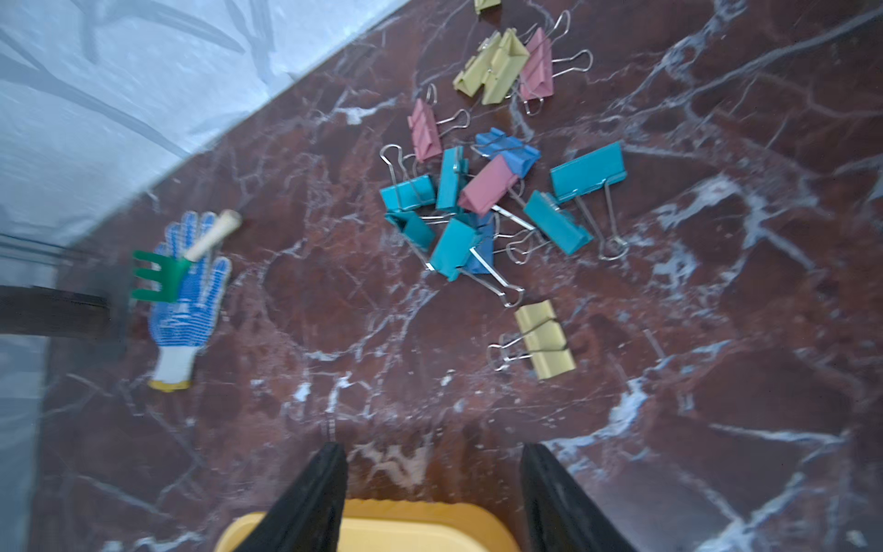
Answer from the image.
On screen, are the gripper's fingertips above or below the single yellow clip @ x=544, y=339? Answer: Below.
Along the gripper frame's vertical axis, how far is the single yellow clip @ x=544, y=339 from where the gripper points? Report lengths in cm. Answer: Down by 5.4 cm.
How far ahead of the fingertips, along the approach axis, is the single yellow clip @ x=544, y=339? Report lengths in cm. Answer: About 12.6 cm.
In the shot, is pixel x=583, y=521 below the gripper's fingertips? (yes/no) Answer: Yes.
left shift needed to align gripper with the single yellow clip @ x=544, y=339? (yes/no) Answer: No.
